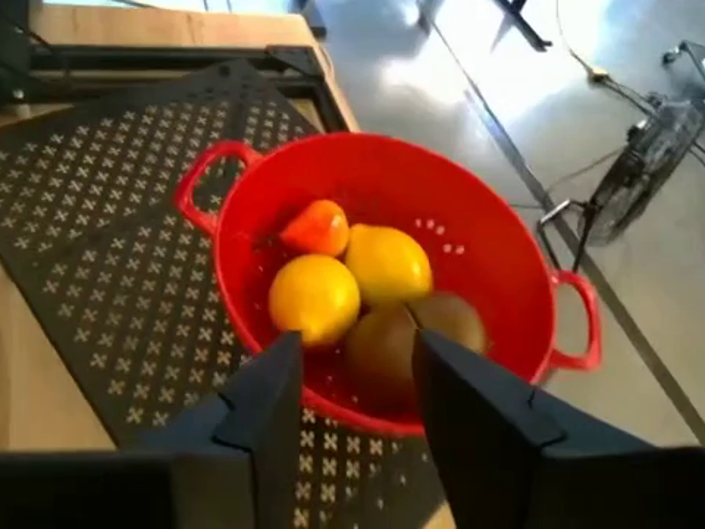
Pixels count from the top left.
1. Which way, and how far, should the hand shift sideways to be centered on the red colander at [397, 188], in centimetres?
right by 3.1
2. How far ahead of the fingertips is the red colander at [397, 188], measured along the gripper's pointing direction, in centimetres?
16.2
